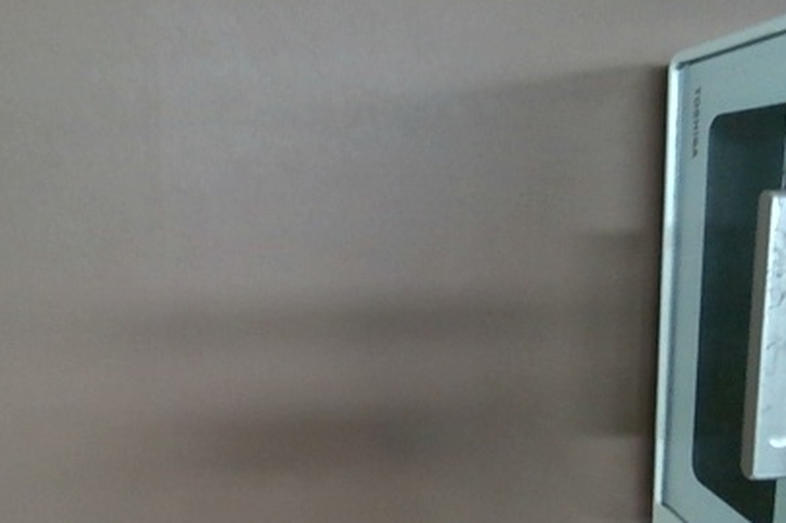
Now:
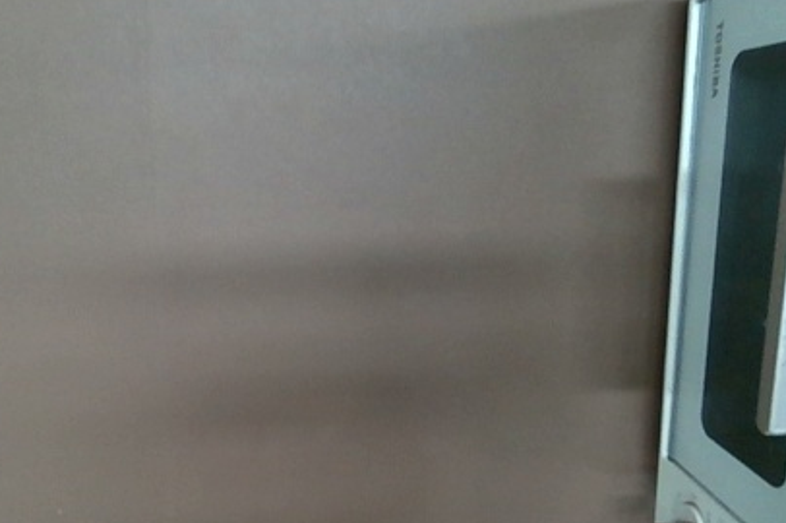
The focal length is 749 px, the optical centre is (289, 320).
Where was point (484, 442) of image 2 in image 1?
[482, 488]
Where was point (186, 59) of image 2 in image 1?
[195, 119]
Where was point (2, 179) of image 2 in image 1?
[17, 231]
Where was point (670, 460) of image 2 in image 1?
[664, 505]
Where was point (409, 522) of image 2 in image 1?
out of view
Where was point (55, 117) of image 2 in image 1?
[69, 172]
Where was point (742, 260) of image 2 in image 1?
[725, 311]
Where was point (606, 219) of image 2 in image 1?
[597, 271]
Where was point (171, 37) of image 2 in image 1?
[180, 99]
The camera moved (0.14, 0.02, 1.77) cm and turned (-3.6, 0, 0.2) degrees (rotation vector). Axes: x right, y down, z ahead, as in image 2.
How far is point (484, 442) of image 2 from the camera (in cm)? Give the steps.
In image 1: (482, 488)
Lens distortion: small
Corrected for the turn = (482, 488) rotated by (3.6, 0, -0.2) degrees = (480, 439)
Parallax in x = 480 - 484 = -4 px, too small to triangulate
Depth ≈ 54.0 cm
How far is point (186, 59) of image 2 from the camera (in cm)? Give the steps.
In image 1: (195, 119)
Lens distortion: small
Corrected for the turn = (195, 119) rotated by (3.6, 0, -0.2) degrees = (192, 68)
Parallax in y = 68 - 59 = 9 px, too small to triangulate
Depth ≈ 48.1 cm
